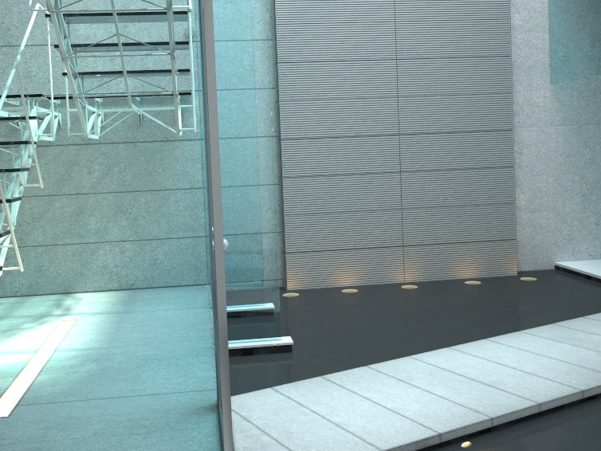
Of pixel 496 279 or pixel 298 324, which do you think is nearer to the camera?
pixel 298 324

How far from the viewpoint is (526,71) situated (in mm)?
6167

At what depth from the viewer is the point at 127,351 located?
3.99 metres

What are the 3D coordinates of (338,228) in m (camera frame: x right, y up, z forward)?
(0.31, -0.02, 5.86)

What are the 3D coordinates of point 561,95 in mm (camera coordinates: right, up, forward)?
(2293, 1148, 6240)

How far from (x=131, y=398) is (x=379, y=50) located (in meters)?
3.66

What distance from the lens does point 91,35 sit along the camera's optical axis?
18.3 feet

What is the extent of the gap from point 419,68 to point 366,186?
1076 mm

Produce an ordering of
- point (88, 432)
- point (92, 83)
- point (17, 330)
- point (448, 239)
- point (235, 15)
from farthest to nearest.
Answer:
point (448, 239)
point (92, 83)
point (17, 330)
point (235, 15)
point (88, 432)

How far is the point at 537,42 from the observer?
242 inches

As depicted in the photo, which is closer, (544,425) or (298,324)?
(544,425)

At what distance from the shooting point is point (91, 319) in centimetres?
480

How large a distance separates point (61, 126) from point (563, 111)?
430cm

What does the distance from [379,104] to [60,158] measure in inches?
104

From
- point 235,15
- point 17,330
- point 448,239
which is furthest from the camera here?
point 448,239

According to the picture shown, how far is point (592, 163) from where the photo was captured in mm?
6345

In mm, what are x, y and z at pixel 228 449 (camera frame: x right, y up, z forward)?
(-229, -705, 2273)

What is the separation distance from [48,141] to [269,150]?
2469 millimetres

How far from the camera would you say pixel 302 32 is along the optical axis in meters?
5.65

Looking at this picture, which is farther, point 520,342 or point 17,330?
point 17,330

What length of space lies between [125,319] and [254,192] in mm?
1455

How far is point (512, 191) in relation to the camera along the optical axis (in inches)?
239

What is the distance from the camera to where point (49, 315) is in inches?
196
